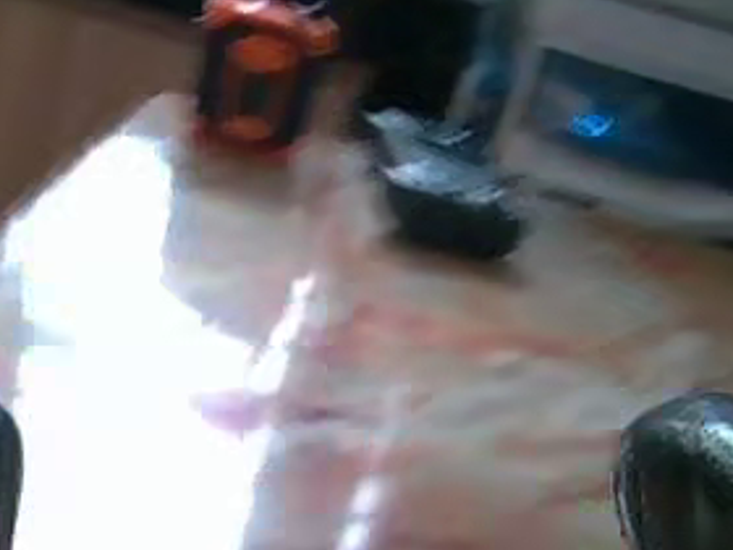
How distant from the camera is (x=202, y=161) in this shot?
659 millimetres

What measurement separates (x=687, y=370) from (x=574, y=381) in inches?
3.36

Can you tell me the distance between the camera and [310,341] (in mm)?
445

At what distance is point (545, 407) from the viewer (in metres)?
0.456

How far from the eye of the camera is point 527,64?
94.6 cm

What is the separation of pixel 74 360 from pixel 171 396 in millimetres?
40

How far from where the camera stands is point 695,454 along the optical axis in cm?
9.3

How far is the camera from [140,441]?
13.27 inches

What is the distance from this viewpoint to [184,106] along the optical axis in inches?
30.33

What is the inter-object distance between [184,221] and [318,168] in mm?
176

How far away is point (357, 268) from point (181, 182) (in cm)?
12.9

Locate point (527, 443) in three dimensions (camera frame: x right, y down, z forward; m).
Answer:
(0.063, 0.067, 0.420)

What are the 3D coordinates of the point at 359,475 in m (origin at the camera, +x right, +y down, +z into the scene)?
(-0.003, 0.069, 0.357)

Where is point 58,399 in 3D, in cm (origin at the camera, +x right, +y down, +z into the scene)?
(-10.4, 4.2, 34.6)

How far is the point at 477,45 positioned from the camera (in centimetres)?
104.5

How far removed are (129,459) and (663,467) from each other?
0.830ft

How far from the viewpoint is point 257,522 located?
12.37 inches

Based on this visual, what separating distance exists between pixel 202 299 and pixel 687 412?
0.369 m
